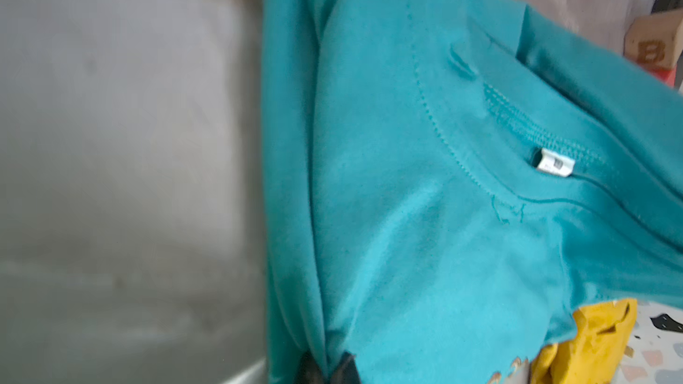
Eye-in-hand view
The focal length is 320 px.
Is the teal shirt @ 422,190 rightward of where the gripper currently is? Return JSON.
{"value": true}
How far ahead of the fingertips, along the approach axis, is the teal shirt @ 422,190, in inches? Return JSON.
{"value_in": 0.8}
